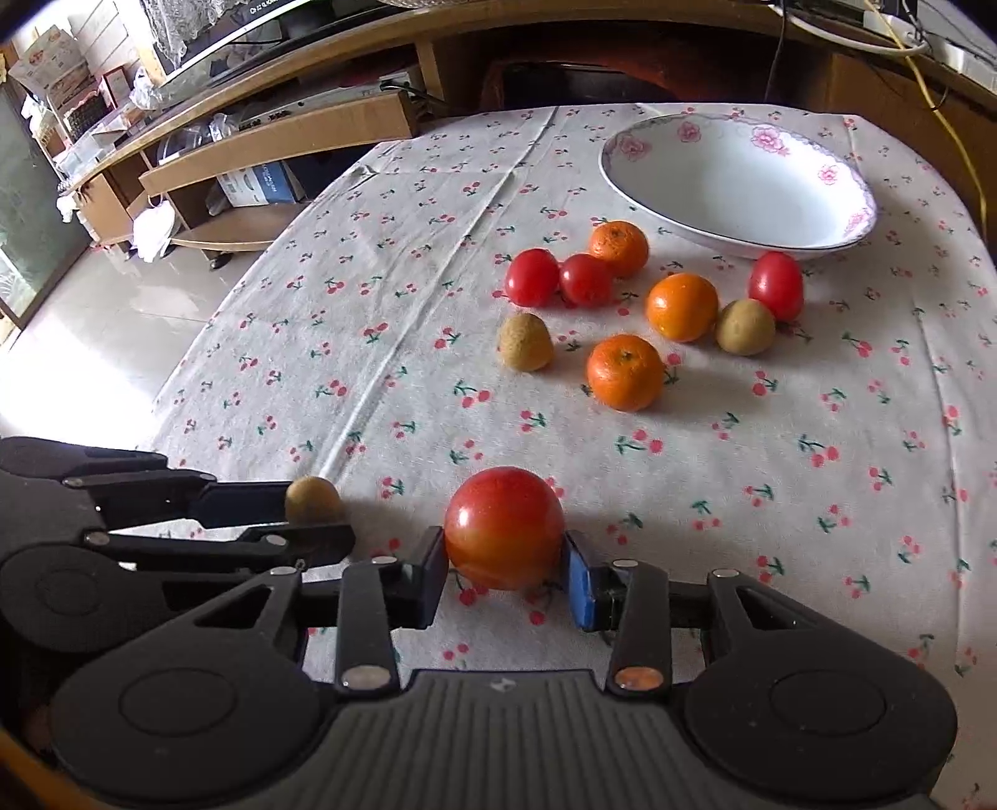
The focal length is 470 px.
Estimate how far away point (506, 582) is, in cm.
13.1
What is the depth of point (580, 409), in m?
0.203
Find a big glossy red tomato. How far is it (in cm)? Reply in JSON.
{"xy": [504, 526], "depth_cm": 12.7}
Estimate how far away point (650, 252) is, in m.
0.249
